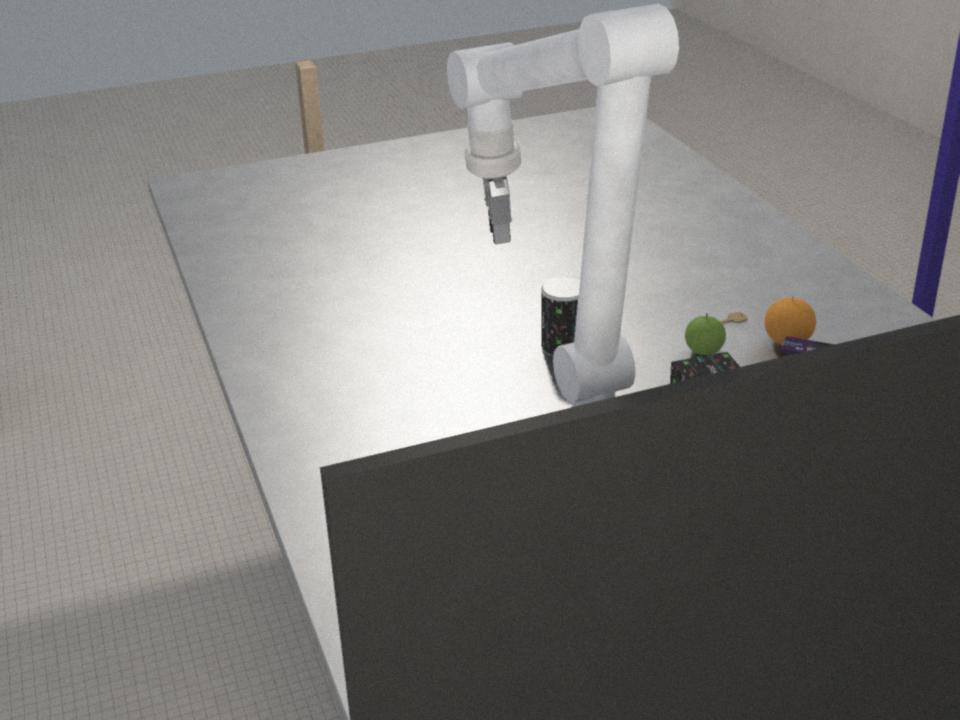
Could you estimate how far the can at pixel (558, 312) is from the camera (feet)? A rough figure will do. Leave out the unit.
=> 6
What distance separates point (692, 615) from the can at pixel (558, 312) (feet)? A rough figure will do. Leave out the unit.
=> 2
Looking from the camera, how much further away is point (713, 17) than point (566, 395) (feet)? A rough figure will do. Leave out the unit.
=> 15
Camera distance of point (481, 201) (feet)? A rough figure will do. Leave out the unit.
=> 8
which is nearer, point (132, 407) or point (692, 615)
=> point (692, 615)
